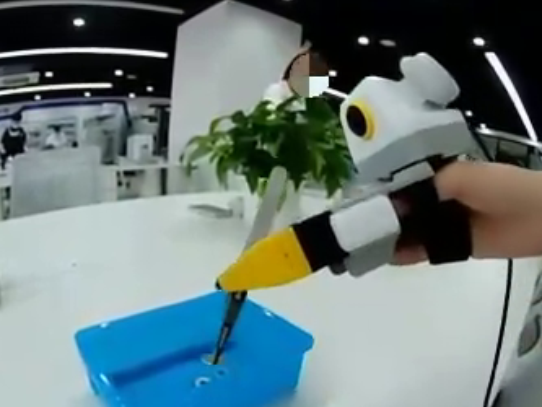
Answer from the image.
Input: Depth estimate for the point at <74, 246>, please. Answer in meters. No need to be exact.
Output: Looks like 0.61 m.
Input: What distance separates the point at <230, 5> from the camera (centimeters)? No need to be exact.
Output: The camera is 263 cm from the point at <230, 5>.
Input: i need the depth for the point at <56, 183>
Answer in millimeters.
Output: It's roughly 1374 mm from the lens.
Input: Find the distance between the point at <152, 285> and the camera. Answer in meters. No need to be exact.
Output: I'd estimate 0.46 m.
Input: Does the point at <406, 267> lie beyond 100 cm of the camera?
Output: Nope
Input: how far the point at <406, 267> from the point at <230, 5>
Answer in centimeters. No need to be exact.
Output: 279 cm or so.
